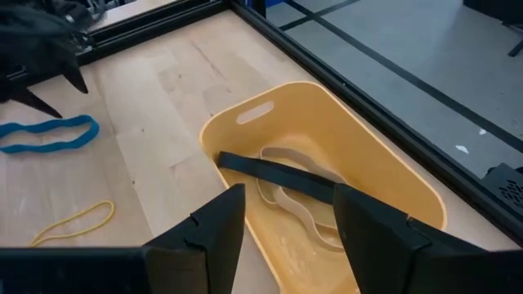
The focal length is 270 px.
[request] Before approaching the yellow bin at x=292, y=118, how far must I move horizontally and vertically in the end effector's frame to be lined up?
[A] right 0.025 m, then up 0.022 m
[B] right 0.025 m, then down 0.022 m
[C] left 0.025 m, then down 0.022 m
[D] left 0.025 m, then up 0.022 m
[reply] [B] right 0.025 m, then down 0.022 m
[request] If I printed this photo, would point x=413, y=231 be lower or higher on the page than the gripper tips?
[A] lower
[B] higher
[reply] [A] lower
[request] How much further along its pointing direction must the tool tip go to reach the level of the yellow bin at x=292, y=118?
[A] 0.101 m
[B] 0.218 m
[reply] [B] 0.218 m
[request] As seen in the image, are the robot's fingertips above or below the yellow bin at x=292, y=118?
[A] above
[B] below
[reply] [B] below
